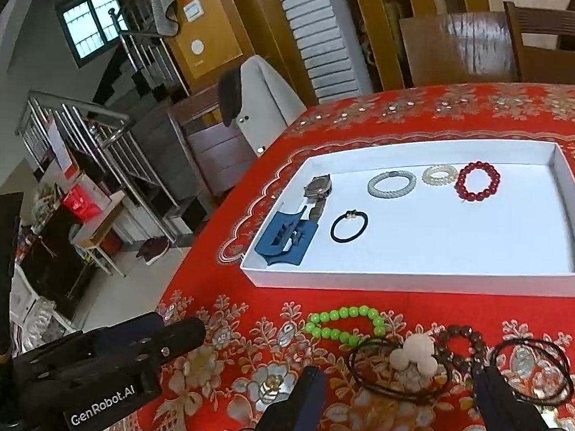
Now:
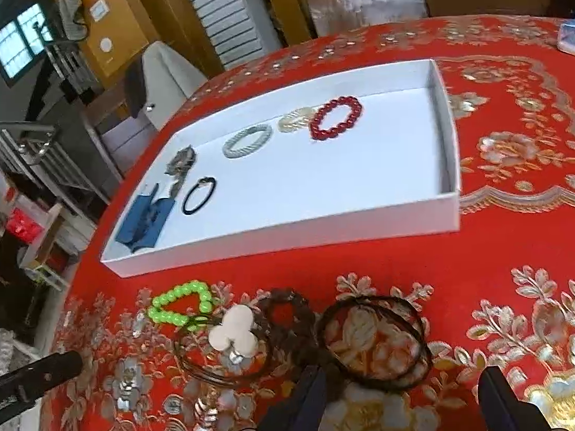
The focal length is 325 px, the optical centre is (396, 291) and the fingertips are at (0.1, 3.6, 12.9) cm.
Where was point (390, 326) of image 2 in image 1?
[543, 361]
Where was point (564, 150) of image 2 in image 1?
out of view
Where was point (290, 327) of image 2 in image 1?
[467, 356]
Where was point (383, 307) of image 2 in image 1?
[538, 347]
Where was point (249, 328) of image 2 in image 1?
[430, 353]
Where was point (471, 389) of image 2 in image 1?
out of view
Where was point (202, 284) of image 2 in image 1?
[374, 311]
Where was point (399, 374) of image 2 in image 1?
[551, 395]
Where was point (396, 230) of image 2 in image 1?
[543, 292]
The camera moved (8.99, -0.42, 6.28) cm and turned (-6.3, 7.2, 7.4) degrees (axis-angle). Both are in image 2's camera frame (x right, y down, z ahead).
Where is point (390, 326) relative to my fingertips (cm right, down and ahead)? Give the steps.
In image 1: (543, 361)
Lens distortion: too large to triangulate
Depth: about 17.6 cm
Right of the camera = (x - centre x) * depth / focal length = (390 - 396) * 17.6 / 325 = -0.3 cm
Down from the camera = (y - centre y) * depth / focal length = (326 - 291) * 17.6 / 325 = 1.9 cm
Offset = (right, down, depth) - fingertips = (-0.3, 1.9, 17.6) - (0.1, 3.6, 12.9) = (-0.4, -1.7, 4.7) cm
Would closing now pinch that exact spot? no
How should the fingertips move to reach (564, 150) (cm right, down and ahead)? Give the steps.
In image 1: out of view, so can't triangulate
Depth: about 22.0 cm
Right of the camera: about 13.7 cm
Down from the camera: about -11.4 cm
Offset = (right, down, depth) - fingertips = (13.7, -11.4, 22.0) - (0.1, 3.6, 12.9) = (13.6, -15.0, 9.1) cm
Would closing now pinch that exact spot? no
